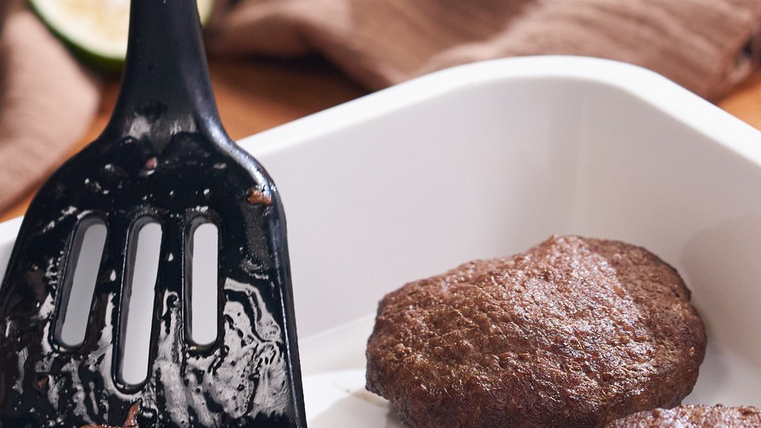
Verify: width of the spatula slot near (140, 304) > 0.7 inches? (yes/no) no
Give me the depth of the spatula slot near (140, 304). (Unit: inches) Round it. It's 24 inches away.
